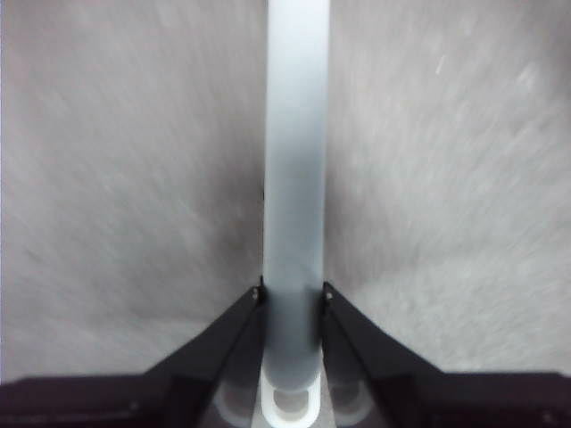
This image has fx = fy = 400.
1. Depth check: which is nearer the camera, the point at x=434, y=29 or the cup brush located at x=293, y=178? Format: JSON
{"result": "cup brush located at x=293, y=178"}
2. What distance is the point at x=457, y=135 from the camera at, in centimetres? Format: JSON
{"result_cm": 30.0}
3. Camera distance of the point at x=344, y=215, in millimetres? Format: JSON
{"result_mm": 274}
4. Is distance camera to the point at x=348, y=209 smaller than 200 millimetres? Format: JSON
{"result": false}
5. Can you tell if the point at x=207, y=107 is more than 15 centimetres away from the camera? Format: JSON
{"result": true}
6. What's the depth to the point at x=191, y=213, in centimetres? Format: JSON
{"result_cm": 26.8}
